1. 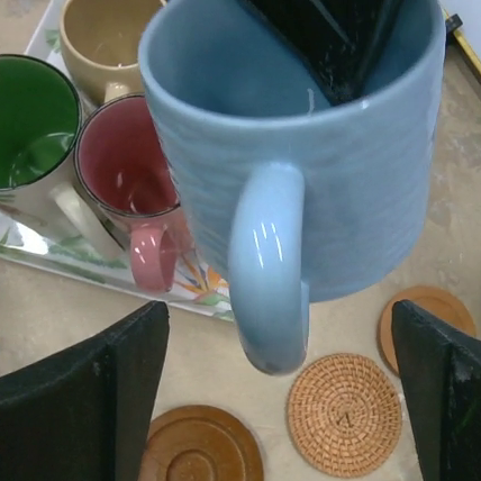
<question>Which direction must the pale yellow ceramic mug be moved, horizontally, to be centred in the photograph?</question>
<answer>right</answer>
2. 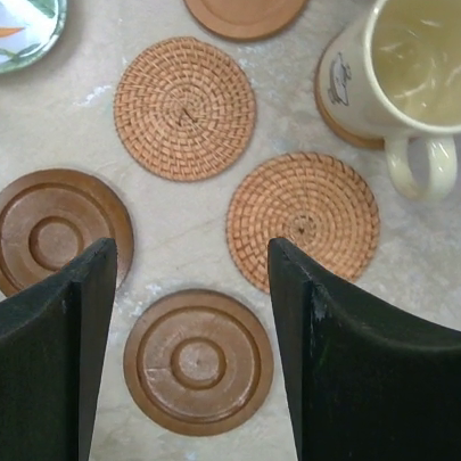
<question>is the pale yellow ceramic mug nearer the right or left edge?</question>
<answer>right</answer>
